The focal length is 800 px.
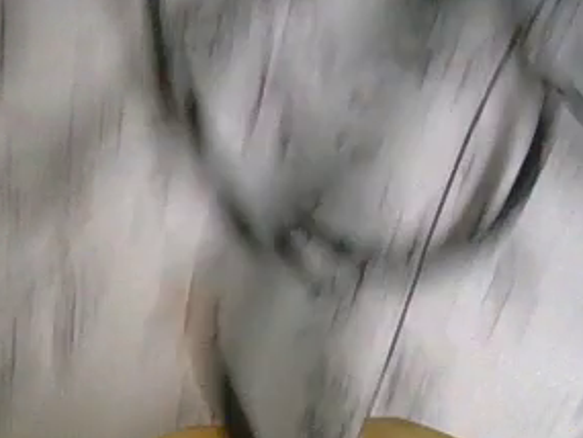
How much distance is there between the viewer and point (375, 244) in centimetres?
12.8

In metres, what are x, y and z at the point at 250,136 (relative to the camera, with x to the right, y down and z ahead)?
(-0.007, -0.014, 0.130)

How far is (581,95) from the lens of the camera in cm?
13.8

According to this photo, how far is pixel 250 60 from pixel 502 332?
0.060 meters

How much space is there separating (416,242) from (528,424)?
0.106ft

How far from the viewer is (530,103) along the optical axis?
5.39 inches

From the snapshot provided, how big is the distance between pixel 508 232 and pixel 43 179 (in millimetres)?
75

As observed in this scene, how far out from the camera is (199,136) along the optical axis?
0.423 feet

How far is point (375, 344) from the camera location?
0.124m

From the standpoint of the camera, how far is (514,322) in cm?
12.7

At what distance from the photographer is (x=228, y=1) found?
13.6 cm

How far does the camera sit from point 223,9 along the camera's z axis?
5.32 inches

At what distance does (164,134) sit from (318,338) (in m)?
0.041

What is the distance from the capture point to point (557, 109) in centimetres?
13.7

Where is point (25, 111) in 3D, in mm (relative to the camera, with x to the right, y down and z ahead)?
(-43, -17, 127)

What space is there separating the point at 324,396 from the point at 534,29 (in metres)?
0.074

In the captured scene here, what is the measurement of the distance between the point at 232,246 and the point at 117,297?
0.75 inches

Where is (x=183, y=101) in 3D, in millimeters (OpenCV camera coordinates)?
(-18, -19, 130)
